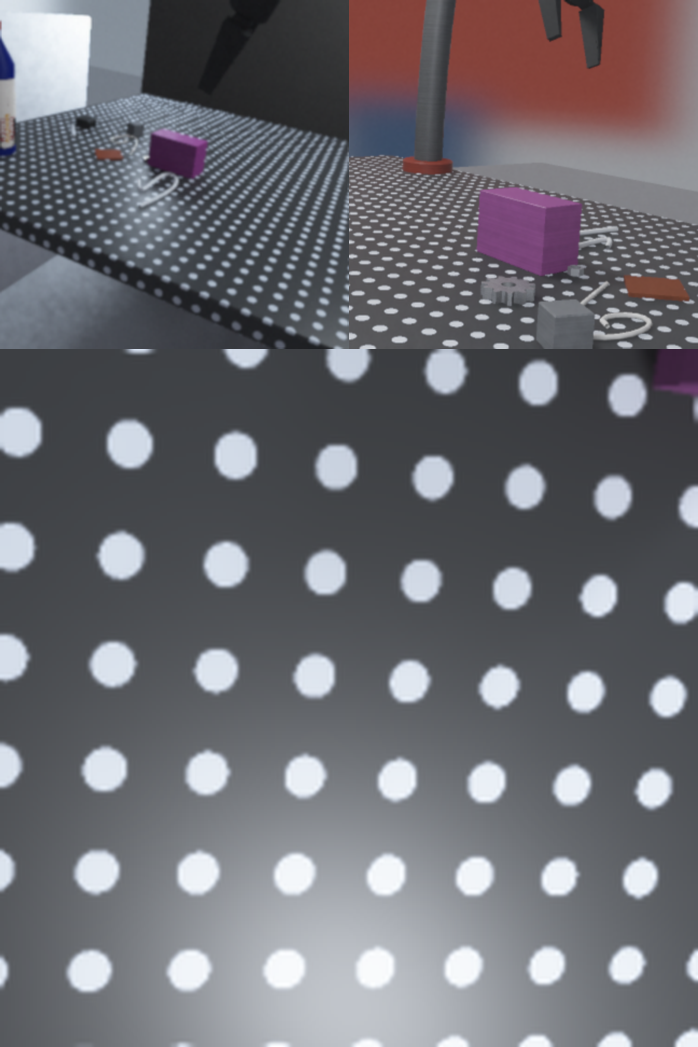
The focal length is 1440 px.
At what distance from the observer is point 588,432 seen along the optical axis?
0.341 meters

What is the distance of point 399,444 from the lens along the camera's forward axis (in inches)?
12.81

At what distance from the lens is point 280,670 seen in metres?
0.324

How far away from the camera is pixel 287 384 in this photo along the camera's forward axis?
12.37 inches
